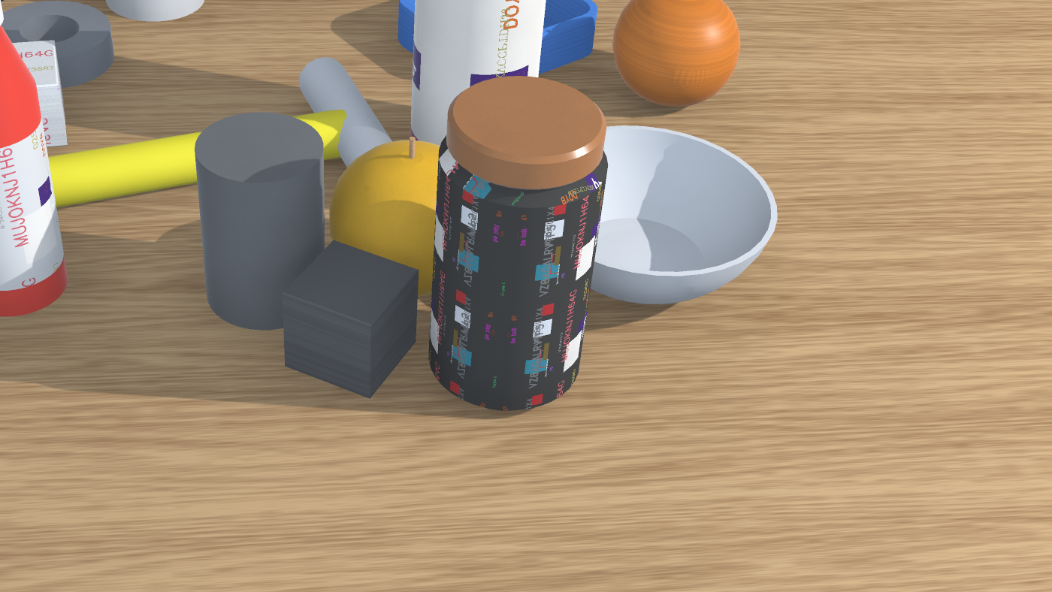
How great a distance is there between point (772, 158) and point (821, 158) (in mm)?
29

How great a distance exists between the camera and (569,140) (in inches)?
20.81

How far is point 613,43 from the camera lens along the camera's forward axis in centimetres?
79.5

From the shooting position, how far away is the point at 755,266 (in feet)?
2.286

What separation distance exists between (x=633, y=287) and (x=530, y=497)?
0.115 metres

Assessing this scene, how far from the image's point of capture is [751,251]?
63.6 cm

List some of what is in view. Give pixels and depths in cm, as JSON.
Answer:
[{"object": "bowl", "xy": [676, 216], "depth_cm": 71.0}, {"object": "block", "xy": [350, 318], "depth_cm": 57.7}]

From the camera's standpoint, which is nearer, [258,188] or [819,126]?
[258,188]

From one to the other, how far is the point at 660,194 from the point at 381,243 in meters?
0.168

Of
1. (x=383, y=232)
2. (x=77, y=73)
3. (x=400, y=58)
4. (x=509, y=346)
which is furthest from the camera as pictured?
(x=400, y=58)

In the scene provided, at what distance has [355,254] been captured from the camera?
610mm

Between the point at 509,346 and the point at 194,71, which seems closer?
the point at 509,346

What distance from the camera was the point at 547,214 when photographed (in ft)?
1.741

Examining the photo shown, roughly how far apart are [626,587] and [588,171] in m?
0.159

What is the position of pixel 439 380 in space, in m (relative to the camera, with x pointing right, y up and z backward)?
(-0.038, -0.037, -0.604)

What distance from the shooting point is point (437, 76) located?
69.7 centimetres

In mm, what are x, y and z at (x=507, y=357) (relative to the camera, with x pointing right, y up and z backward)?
(-8, -25, -575)

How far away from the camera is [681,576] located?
54.0cm
